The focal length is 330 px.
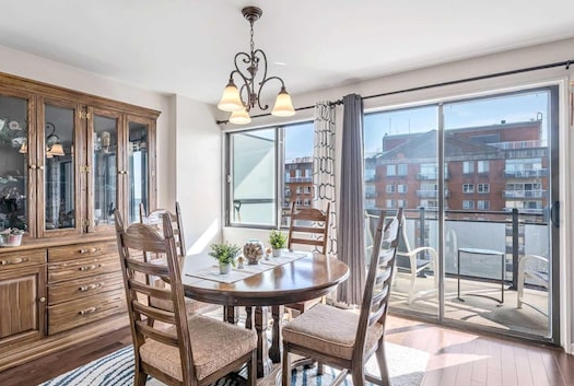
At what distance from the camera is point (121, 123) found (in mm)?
3394

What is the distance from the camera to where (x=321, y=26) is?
102 inches

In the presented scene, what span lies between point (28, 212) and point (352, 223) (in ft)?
9.97

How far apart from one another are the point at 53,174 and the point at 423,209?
3.58 m

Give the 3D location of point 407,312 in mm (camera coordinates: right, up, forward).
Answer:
(1284, -1283, 3646)

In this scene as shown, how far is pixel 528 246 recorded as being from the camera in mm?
3169

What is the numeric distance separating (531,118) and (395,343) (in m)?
2.34

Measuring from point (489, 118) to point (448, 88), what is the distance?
47cm

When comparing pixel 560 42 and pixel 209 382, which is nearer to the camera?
pixel 209 382

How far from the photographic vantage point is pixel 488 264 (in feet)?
11.0

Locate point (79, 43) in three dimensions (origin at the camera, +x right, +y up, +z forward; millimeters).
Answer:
(-1741, 1251, 2738)

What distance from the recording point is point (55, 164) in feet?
9.49

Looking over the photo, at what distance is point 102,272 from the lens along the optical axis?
10.1 ft

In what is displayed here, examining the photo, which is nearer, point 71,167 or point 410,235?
point 71,167

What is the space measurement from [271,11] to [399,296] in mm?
3094

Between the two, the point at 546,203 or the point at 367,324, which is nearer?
the point at 367,324

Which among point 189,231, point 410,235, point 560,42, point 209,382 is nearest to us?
point 209,382

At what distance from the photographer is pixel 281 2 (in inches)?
88.4

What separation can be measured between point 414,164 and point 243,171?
7.69 feet

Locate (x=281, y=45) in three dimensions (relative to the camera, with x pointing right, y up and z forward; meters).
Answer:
(-0.05, 1.26, 2.89)

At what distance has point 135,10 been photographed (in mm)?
2293

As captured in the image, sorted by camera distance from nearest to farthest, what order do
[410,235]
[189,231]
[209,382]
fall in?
[209,382] < [410,235] < [189,231]

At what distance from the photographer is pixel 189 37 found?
8.93 feet
